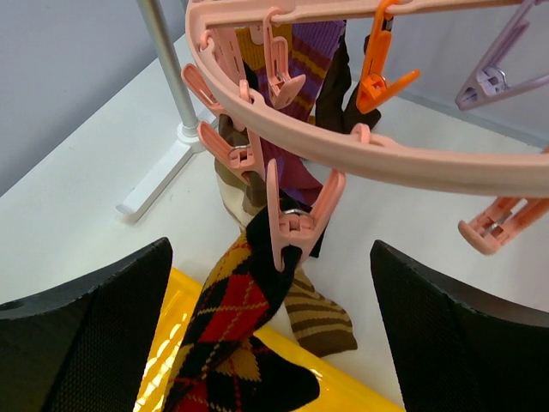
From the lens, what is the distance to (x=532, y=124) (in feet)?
1.696

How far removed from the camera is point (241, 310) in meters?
0.159

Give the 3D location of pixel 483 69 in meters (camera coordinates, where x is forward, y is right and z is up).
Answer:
(0.194, 0.121, 0.079)

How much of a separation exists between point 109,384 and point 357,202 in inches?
17.11

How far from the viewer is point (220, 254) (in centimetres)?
46.6

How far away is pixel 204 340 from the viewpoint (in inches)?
6.41

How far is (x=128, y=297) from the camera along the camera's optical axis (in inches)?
4.06

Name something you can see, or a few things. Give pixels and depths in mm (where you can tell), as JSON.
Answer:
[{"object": "orange peg", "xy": [382, 77]}, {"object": "pink peg", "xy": [287, 223], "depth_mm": 148}, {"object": "maroon-purple sock", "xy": [300, 51], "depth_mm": 339}, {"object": "brown-cream striped sock", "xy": [322, 322], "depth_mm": 399}]

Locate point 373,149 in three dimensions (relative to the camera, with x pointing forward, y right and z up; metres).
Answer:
(0.111, 0.032, 0.018)

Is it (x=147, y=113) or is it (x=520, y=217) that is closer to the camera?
(x=520, y=217)

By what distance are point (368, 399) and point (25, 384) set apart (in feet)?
1.082

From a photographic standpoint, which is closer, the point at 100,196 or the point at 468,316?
the point at 468,316

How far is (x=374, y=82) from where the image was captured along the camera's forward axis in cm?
21.1

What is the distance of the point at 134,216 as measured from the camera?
49.9 cm

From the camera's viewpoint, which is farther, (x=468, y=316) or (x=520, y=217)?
(x=520, y=217)

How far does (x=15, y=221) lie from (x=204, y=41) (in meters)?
0.526

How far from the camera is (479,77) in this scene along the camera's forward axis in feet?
0.644

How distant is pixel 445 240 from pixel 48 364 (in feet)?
1.552
